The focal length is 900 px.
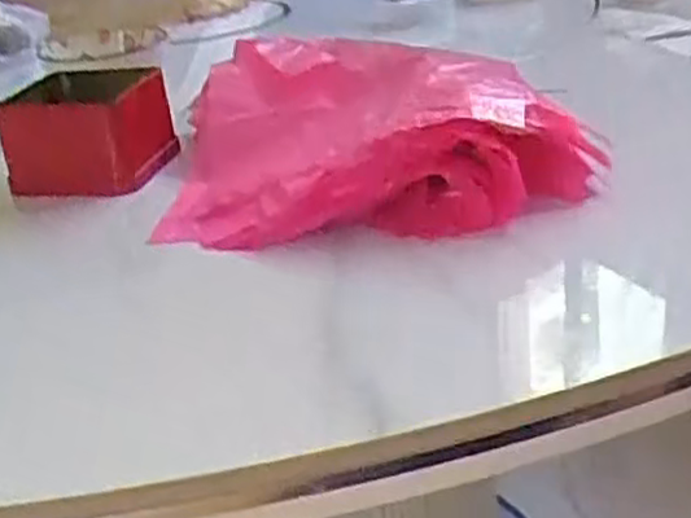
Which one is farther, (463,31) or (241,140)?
(463,31)

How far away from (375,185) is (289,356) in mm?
147

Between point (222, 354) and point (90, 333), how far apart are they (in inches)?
3.42

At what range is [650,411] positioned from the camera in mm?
382

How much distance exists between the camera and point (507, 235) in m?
0.511

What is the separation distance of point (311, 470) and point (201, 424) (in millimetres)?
303

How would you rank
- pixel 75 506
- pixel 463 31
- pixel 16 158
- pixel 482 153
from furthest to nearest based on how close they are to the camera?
pixel 463 31
pixel 16 158
pixel 482 153
pixel 75 506

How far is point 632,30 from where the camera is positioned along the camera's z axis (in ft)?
2.886

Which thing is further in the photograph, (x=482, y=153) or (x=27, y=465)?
(x=27, y=465)

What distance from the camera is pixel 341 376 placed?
60.8 cm

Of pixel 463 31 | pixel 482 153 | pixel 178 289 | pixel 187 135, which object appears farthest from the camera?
pixel 463 31

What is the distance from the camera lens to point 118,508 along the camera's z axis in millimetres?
339

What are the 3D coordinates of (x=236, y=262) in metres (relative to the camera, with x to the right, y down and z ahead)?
(-0.064, 0.002, 0.528)

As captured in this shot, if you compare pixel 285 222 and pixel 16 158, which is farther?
pixel 16 158

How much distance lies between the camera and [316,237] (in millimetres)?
518

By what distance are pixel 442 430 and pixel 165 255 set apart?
0.804ft

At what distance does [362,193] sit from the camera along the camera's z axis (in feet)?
1.648

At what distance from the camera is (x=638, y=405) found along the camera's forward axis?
37.9 centimetres

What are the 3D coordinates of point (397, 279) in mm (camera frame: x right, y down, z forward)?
(31, 12, 538)

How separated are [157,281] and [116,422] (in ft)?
0.436

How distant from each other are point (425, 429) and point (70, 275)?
30.2 cm

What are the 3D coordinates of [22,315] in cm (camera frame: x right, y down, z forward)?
(-20.9, 3.7, 58.8)

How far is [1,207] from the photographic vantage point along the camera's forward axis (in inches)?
24.39
